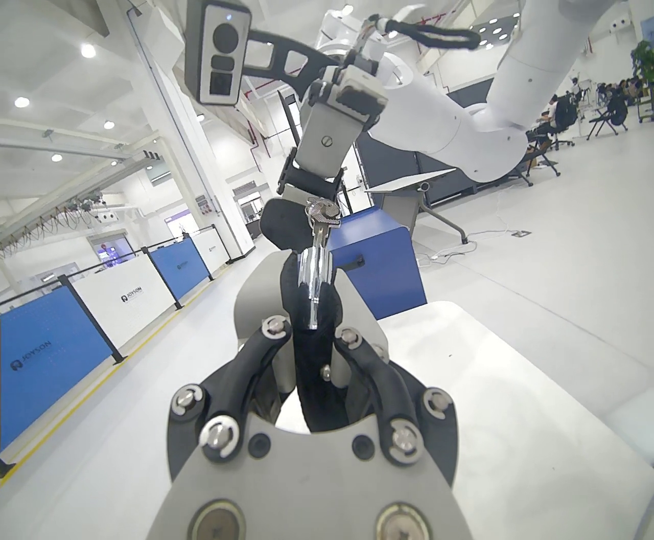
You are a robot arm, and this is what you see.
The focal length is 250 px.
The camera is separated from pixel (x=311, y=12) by 4.2 meters.
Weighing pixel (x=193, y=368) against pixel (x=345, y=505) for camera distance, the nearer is pixel (x=345, y=505).
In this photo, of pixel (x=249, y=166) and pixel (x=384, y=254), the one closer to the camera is pixel (x=384, y=254).
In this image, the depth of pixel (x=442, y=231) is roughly 3.0 meters.
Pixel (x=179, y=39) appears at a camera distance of 3.6 meters.
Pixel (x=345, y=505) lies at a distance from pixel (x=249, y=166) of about 8.1 meters.
